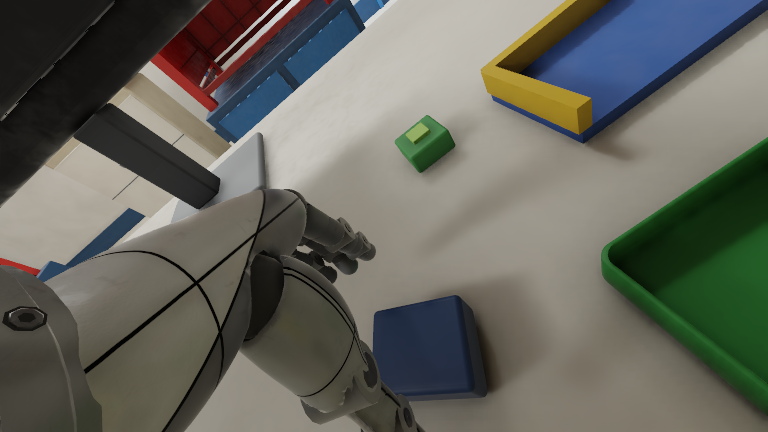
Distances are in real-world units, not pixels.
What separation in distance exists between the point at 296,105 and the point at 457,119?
19.17 inches

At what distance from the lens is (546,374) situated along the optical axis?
0.167 m

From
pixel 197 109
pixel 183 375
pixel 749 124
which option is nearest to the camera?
pixel 183 375

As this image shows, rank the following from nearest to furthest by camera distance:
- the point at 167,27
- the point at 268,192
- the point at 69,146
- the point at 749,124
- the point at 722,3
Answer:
1. the point at 268,192
2. the point at 749,124
3. the point at 722,3
4. the point at 167,27
5. the point at 69,146

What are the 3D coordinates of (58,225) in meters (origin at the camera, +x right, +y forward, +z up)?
(-4.444, 3.917, -0.130)

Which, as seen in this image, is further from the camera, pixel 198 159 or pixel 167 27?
pixel 198 159

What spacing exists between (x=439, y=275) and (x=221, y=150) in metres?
3.283

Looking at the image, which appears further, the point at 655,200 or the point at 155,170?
the point at 155,170

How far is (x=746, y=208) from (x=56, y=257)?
6.389m

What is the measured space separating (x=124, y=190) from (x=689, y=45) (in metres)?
3.633

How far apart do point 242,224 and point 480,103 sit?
1.047ft

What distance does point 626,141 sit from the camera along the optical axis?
0.217 metres

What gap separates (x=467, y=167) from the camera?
28.8 cm

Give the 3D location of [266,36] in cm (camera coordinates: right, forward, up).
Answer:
(-70.7, 172.6, 108.0)

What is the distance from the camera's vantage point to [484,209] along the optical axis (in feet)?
0.821

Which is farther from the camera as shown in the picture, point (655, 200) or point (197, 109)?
point (197, 109)

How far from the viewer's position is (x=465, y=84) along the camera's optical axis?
36.8 centimetres

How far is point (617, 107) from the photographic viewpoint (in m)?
0.223

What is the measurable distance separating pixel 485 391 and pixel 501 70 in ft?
0.904

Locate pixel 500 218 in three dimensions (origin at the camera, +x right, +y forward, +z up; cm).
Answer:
(9.6, 23.7, -0.2)

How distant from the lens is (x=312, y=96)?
2.183ft

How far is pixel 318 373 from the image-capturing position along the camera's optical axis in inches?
3.42

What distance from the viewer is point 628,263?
17.2 centimetres
